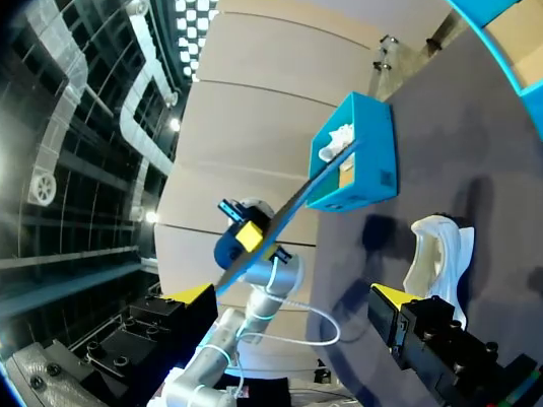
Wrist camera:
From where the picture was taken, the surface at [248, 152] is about 2.0 m away.
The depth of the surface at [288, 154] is 2.0 m.
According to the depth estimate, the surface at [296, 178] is 2.1 m from the camera.
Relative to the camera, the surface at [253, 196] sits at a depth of 1.9 m.
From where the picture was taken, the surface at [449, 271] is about 0.2 m away.
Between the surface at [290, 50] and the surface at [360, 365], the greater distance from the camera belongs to the surface at [290, 50].
